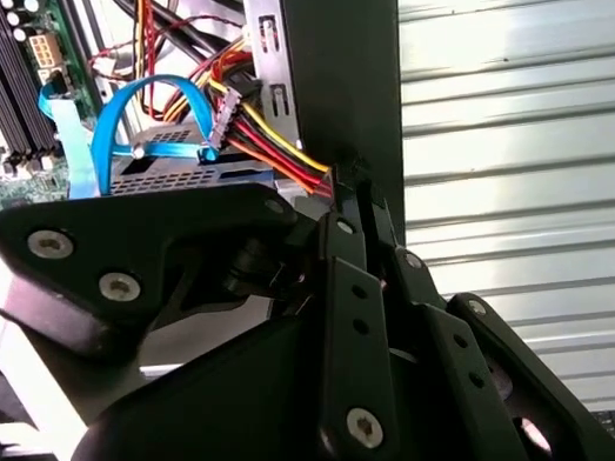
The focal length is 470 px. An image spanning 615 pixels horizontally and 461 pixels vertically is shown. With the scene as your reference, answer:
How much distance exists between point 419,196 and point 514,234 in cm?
9.2

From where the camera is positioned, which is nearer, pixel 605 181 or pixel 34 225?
pixel 34 225

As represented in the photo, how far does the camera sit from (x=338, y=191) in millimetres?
142

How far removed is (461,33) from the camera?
0.312 meters

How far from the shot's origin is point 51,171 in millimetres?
350

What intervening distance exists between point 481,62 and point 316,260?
0.277 m

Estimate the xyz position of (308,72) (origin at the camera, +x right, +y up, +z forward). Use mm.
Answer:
(0, 54, 159)

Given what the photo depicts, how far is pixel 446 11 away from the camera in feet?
1.000

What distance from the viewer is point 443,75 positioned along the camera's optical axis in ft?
1.075

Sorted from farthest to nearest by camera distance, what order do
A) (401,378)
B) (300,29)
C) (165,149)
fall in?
(165,149) → (300,29) → (401,378)

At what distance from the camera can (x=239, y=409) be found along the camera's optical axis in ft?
0.221

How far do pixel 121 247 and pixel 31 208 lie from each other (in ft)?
0.050

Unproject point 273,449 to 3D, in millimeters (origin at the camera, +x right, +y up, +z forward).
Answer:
(-5, -31, 64)

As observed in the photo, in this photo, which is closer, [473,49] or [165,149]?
[165,149]

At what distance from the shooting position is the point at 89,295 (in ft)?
0.222

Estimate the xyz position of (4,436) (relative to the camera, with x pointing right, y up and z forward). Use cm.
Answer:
(-34.8, -23.7, 53.0)

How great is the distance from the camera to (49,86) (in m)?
0.292

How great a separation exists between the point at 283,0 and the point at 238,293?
0.315 ft

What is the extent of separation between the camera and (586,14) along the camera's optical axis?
304 mm

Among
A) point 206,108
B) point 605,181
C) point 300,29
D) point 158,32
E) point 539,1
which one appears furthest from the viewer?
point 605,181

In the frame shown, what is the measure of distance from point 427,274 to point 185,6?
26.1 cm

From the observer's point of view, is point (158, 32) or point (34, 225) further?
point (158, 32)

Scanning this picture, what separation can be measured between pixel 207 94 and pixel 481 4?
0.645ft
